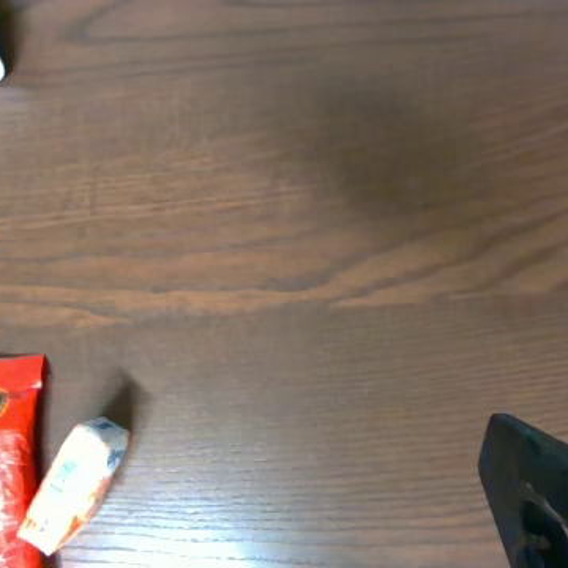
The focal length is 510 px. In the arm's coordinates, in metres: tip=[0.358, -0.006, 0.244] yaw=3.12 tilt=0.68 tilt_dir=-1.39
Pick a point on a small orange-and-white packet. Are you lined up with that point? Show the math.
Small orange-and-white packet: at (67, 502)
Spot straight below the gripper: (273, 424)
Error right in the image ≈ -0.118 m
Error up in the image ≈ -0.045 m
Image right, in the arm's axes = (cos(yaw), sin(yaw)) = (cos(3.12), sin(3.12)) = (-1.000, 0.022)
Image up, in the arm's axes = (-sin(yaw), cos(yaw)) = (-0.022, -1.000)
Move = error right × image right + error up × image up = -0.118 × (-1.000, 0.022) + (-0.045) × (-0.022, -1.000) = (0.119, 0.042) m
New position = tip + move = (0.358, -0.006) + (0.119, 0.042) = (0.477, 0.036) m
Length of the move = √(0.119² + 0.042²) = 0.126 m
Lined up (within 0.02 m)? 0.126 ≥ 0.02, so no
